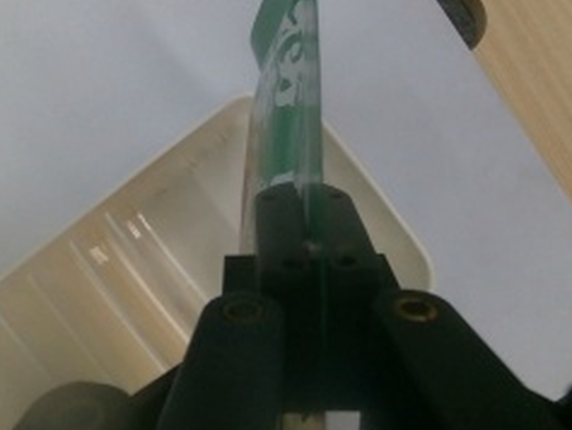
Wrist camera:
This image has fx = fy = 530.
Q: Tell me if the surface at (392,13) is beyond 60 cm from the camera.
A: No
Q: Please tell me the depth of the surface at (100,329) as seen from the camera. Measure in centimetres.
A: 31.4 cm
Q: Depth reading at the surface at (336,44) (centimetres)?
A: 32.7 cm
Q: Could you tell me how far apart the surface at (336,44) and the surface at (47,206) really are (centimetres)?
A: 21.0 cm
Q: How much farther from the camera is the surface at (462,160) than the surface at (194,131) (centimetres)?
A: 4.4 cm
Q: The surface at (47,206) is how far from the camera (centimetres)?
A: 32.5 cm
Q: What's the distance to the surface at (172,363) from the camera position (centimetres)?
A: 32.7 cm
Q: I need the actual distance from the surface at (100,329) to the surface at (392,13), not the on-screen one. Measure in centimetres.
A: 26.6 cm
